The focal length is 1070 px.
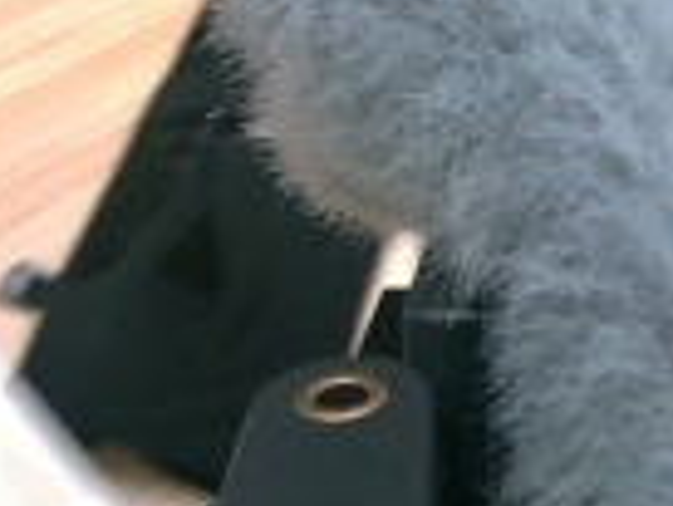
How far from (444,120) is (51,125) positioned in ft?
1.105

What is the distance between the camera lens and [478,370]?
0.277 feet

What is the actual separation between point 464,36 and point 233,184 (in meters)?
0.301

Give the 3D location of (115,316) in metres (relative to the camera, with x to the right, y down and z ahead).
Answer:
(-0.065, 0.020, 0.358)

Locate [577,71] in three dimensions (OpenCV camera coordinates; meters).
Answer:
(0.018, -0.014, 0.079)

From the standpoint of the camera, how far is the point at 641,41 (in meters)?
0.078

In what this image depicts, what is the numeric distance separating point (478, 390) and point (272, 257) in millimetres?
288

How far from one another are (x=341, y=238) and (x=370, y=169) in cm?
28.2

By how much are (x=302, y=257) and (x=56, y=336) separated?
7.7 centimetres

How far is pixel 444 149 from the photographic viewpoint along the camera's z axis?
0.085 m

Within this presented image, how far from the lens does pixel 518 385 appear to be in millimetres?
81

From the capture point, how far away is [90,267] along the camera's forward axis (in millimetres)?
370

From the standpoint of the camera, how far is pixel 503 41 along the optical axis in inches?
3.19

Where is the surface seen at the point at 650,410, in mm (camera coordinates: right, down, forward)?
(23, 12, 76)

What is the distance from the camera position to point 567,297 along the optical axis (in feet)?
0.260

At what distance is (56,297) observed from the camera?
0.364 metres

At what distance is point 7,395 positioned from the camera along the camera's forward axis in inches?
13.63
